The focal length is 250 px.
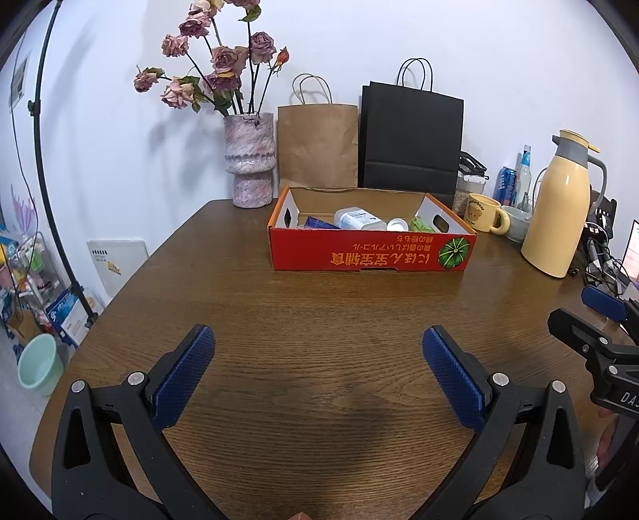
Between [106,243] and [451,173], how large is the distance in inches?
50.24

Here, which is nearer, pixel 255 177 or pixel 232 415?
pixel 232 415

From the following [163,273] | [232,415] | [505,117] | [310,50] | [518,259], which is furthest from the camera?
[505,117]

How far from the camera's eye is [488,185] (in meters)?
0.65

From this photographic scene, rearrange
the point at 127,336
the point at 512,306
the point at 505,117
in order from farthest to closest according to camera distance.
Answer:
the point at 505,117
the point at 512,306
the point at 127,336

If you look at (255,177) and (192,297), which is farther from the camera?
(255,177)

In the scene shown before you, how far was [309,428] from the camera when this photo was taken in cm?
16.4

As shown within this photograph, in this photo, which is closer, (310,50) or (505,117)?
(310,50)

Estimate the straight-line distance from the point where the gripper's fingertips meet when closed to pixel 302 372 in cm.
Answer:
11.5

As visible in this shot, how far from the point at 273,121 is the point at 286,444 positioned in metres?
0.61

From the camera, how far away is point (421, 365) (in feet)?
0.71

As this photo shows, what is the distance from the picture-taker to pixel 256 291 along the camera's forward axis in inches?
12.61

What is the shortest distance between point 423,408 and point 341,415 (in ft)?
0.24

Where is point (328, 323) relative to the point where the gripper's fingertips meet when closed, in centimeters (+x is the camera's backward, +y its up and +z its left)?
(-14.3, -4.4, -1.3)

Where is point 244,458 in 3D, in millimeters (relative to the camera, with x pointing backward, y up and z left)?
(-135, -159, 57)

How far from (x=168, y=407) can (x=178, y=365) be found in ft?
0.06

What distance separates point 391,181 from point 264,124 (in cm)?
32.9

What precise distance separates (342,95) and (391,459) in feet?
2.32

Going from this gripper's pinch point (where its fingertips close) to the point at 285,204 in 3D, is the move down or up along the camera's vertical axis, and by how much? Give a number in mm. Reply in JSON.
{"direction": "up", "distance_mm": 124}

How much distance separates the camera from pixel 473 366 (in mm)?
67

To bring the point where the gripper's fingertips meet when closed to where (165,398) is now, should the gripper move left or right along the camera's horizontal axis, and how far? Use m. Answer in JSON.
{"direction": "left", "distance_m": 0.048}

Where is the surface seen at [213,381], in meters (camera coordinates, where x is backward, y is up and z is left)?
(-0.196, -0.122, 0.099)

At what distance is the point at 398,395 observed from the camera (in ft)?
0.62

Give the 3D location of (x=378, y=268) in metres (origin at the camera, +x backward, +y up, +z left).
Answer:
(-0.363, -0.022, -0.092)

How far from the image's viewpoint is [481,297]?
30.7 cm

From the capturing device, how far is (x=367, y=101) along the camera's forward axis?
49.5 centimetres

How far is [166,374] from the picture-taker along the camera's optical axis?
64 millimetres
